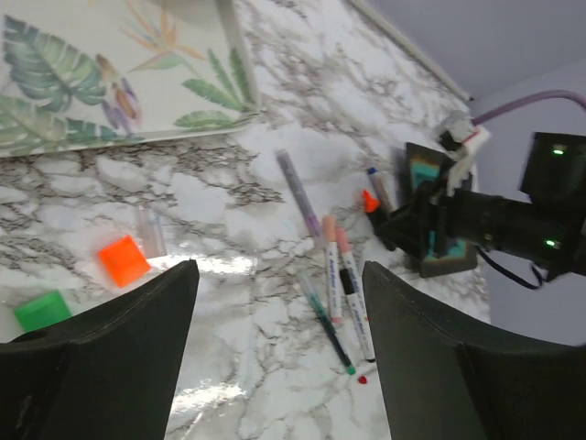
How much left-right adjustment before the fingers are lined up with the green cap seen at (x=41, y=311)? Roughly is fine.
Looks like 151mm left.
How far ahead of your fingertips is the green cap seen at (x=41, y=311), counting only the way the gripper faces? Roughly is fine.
19mm more.
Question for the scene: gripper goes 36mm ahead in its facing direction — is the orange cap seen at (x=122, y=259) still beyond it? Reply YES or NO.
YES.
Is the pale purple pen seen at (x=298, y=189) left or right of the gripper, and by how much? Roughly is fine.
Estimate: 10mm right.
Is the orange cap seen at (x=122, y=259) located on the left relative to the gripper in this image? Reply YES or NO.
YES.
